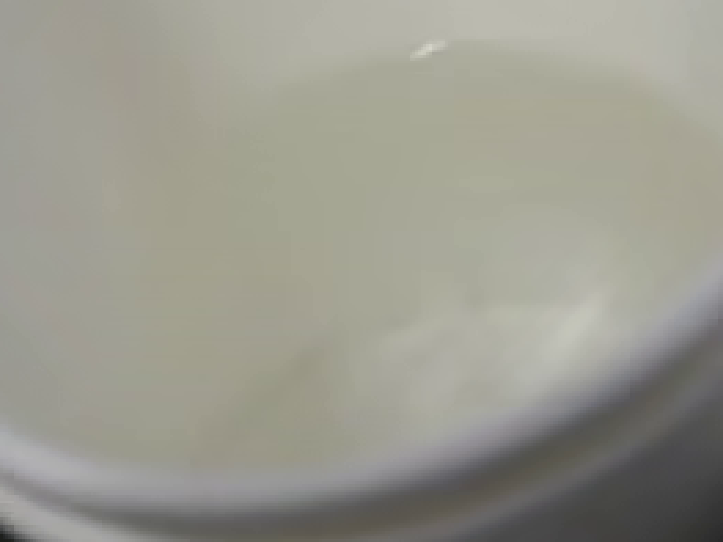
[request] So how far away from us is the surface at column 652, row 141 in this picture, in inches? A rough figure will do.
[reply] Approximately 5 in.
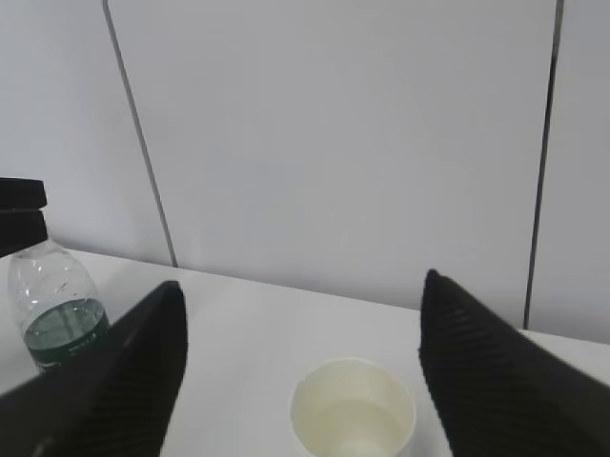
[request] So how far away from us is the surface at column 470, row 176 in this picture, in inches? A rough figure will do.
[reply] Approximately 16 in.
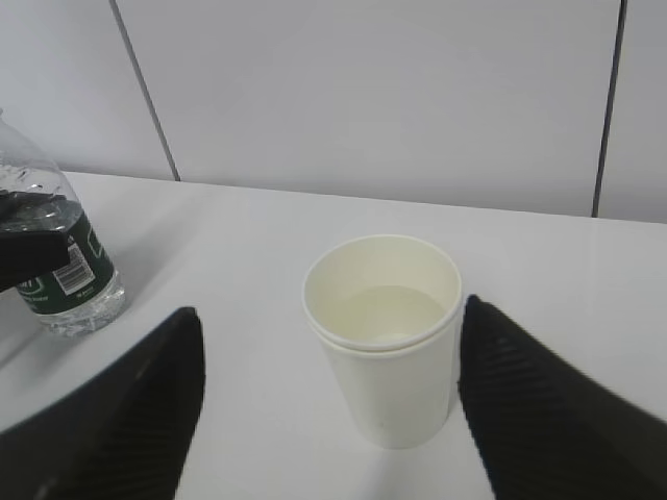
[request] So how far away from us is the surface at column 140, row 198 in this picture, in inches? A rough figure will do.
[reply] Approximately 21 in.
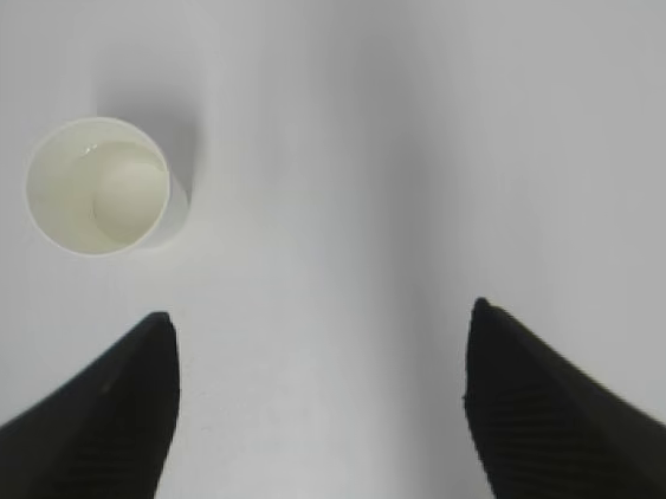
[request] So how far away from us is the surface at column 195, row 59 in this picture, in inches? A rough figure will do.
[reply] Approximately 16 in.
